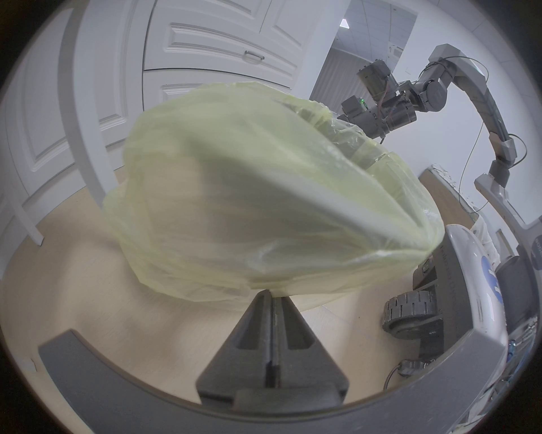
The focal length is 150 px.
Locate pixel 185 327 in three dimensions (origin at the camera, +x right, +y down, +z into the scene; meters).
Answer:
(-0.125, 0.161, 0.163)

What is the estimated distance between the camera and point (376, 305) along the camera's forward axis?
0.27m

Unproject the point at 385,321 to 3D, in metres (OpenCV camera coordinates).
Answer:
(0.235, 0.213, 0.208)

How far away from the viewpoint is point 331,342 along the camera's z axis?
20.0 cm

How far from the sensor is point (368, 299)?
0.27m

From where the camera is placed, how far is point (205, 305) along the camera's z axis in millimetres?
193

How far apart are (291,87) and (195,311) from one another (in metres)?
1.05

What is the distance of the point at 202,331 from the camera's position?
16.9 centimetres

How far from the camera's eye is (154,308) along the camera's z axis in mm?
163

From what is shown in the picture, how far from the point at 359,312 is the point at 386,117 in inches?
15.13

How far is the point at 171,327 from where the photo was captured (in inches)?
6.10

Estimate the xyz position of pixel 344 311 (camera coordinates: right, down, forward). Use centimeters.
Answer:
(14.9, 18.9, 24.4)

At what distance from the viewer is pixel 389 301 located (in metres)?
0.23

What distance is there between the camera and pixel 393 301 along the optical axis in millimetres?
222
